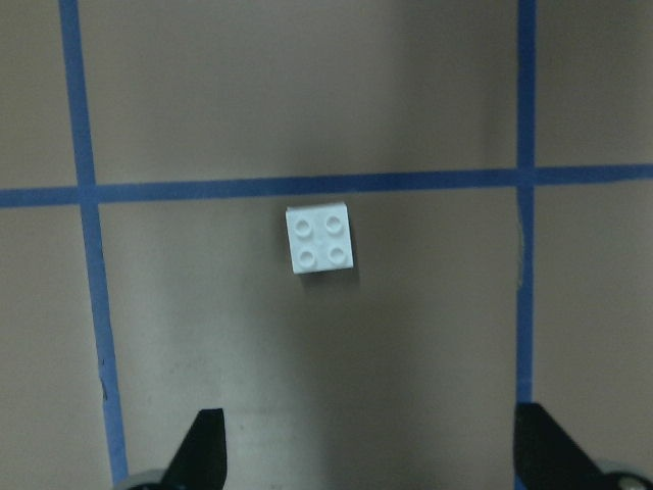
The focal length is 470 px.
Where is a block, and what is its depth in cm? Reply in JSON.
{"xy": [321, 241], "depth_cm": 24.3}
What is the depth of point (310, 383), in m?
0.276
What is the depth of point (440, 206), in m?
0.263
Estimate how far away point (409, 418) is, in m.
0.281
